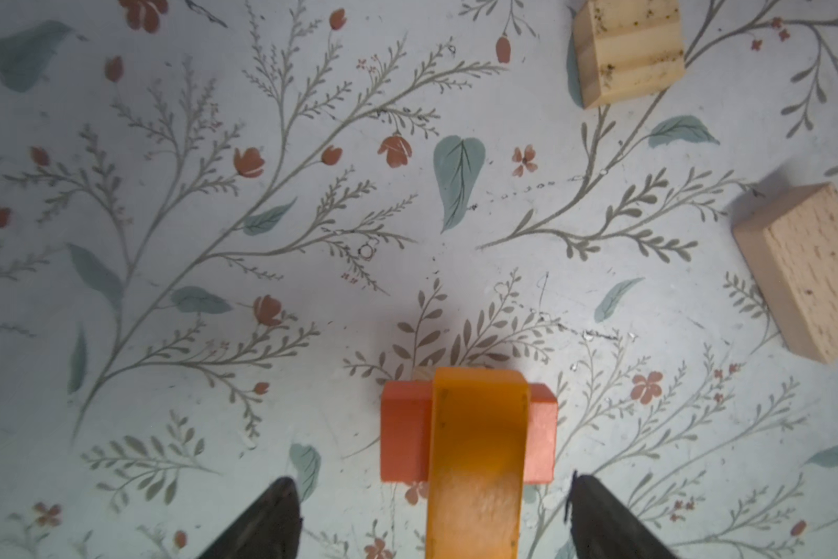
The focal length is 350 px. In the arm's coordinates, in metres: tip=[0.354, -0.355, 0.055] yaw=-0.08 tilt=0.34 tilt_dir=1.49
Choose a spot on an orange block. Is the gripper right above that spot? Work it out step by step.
Orange block: pixel (404, 442)
Going straight down, the gripper lands at: (437, 476)
Error right in the image ≈ -0.011 m
Error up in the image ≈ 0.002 m
Image right, in the arm's axes = (cos(yaw), sin(yaw)) = (cos(-0.08), sin(-0.08)) = (0.997, -0.080)
Image up, in the arm's axes = (-sin(yaw), cos(yaw)) = (0.080, 0.997)
Move = error right × image right + error up × image up = -0.011 × (0.997, -0.080) + 0.002 × (0.080, 0.997) = (-0.011, 0.003) m
Target = tip + move = (0.354, -0.355) + (-0.011, 0.003) = (0.343, -0.352) m
Distance to move = √((-0.011)² + 0.003²) = 0.011 m
Lined up (within 0.02 m)? 0.011 < 0.02, so yes
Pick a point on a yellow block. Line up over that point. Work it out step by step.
Yellow block: pixel (481, 399)
Going straight down, the gripper lands at: (437, 476)
Error right in the image ≈ 0.012 m
Error up in the image ≈ 0.022 m
Image right, in the arm's axes = (cos(yaw), sin(yaw)) = (cos(-0.08), sin(-0.08)) = (0.997, -0.080)
Image up, in the arm's axes = (-sin(yaw), cos(yaw)) = (0.080, 0.997)
Move = error right × image right + error up × image up = 0.012 × (0.997, -0.080) + 0.022 × (0.080, 0.997) = (0.014, 0.021) m
Target = tip + move = (0.354, -0.355) + (0.014, 0.021) = (0.368, -0.334) m
Distance to move = √(0.014² + 0.021²) = 0.025 m
Lined up before moving (within 0.02 m)? 0.025 ≥ 0.02, so no
